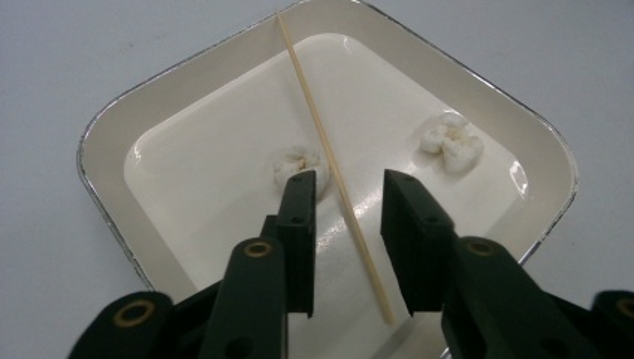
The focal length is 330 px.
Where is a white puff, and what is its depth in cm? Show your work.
Position in the image: (298, 160)
Opposite edges: (273, 165), (329, 174)
Size in pixels = √((329 − 273)² + (174 − 165)²) = 57 px
Physical size ≈ 2.3 cm
Distance from the camera = focal length × physical size / size in pixels = 330 × 2.3 / 57 = 13.3 cm
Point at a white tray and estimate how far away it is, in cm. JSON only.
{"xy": [183, 141], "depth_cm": 14.5}
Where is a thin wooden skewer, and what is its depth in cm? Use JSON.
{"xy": [388, 314], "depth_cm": 11.1}
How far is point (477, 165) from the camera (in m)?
0.139
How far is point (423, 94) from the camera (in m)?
0.157
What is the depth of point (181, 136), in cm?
14.6
